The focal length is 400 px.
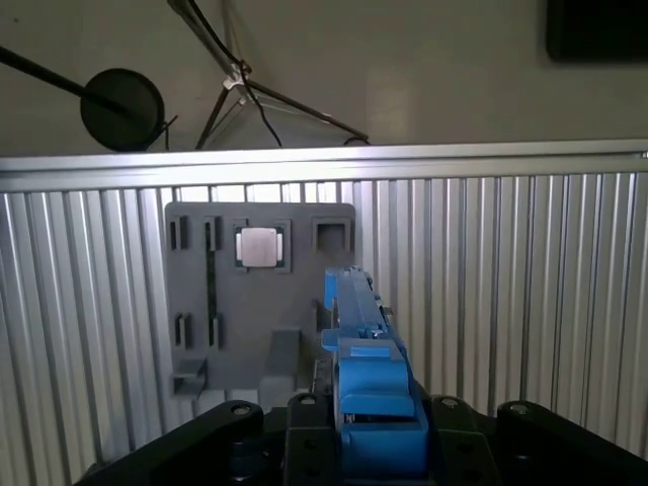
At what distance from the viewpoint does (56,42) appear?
1.142 m

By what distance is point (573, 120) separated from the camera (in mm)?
1240

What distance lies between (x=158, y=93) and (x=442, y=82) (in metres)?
0.842

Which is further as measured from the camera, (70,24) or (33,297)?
(70,24)

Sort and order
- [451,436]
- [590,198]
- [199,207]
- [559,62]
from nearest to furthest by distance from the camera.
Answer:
[451,436] < [199,207] < [590,198] < [559,62]

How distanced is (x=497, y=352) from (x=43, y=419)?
21.09 inches

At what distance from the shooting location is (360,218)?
0.453 m

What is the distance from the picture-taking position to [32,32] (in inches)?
44.84

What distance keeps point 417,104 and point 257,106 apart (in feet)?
1.567

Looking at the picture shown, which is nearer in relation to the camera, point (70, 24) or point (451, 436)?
point (451, 436)

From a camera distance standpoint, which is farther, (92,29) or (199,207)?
(92,29)

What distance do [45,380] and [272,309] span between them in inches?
10.71

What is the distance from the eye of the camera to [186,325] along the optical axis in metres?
0.446

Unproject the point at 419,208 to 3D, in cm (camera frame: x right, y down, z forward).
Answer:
(10.9, -4.6, 45.6)

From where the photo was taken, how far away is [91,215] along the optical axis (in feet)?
1.421

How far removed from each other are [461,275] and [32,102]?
4.293ft

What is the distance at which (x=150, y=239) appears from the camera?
0.439 m

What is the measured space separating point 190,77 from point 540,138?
107.9cm

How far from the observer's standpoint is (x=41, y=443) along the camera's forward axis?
45.9 cm

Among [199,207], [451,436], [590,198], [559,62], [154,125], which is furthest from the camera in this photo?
[559,62]

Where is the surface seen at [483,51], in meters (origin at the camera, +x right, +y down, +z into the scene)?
(0.485, -0.599, 1.204)

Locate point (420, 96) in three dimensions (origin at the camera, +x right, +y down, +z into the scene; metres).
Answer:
(0.293, -0.459, 1.205)

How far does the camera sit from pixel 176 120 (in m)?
1.171
